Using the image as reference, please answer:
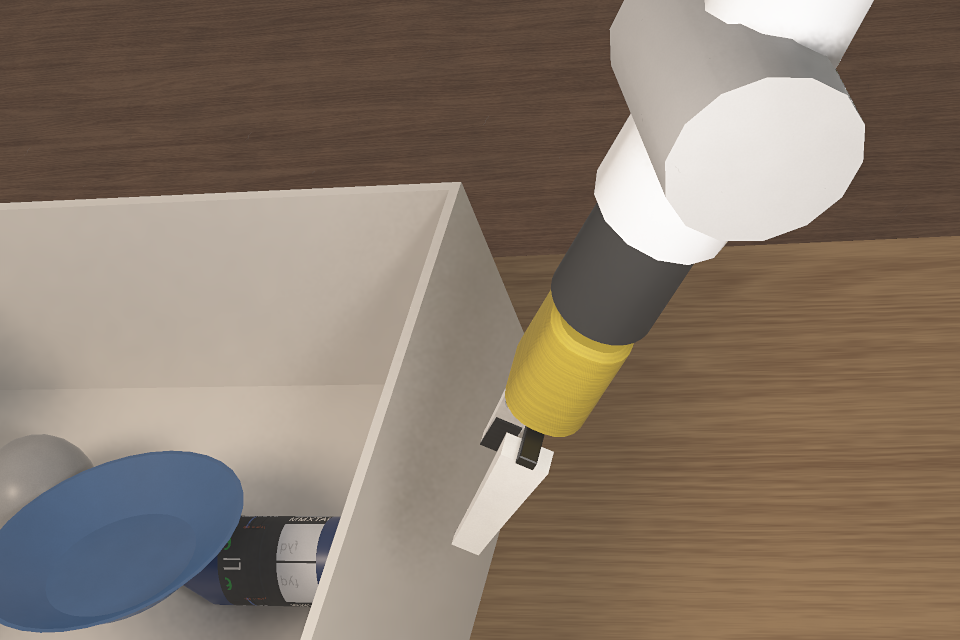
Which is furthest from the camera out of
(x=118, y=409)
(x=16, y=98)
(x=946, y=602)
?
(x=16, y=98)

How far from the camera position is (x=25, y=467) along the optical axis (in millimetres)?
1503

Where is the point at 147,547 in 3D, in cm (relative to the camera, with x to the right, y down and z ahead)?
(-19.2, 13.1, 144.9)

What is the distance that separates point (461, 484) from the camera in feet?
4.616

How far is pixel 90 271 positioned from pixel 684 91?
0.692 meters

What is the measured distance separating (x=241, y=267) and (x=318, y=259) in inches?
2.08

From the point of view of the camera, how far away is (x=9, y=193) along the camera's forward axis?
3.226 meters

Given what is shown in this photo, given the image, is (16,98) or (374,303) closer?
(374,303)

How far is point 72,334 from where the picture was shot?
160.2cm

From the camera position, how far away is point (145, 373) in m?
1.616

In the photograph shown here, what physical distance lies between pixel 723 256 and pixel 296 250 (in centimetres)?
27.0

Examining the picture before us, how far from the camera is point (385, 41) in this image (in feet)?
10.538

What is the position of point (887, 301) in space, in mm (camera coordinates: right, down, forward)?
(242, -11, 1494)

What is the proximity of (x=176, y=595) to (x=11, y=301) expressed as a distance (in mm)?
231

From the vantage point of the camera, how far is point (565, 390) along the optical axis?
3.541ft

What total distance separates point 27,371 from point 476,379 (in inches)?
14.29

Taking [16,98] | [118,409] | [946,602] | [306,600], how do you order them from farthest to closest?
[16,98]
[118,409]
[306,600]
[946,602]

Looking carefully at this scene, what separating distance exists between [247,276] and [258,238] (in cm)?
3.8

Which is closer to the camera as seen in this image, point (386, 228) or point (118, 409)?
point (386, 228)

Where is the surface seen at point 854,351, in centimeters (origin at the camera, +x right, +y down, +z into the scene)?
(22.0, 1.9, 147.5)

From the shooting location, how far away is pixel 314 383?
1.582m

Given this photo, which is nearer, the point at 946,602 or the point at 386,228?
the point at 946,602

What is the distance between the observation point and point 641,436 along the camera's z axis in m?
1.478
